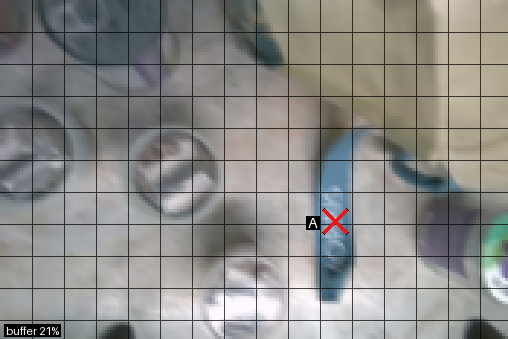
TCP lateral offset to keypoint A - Right 3.6 cm.
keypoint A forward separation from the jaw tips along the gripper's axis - 19.4 cm.
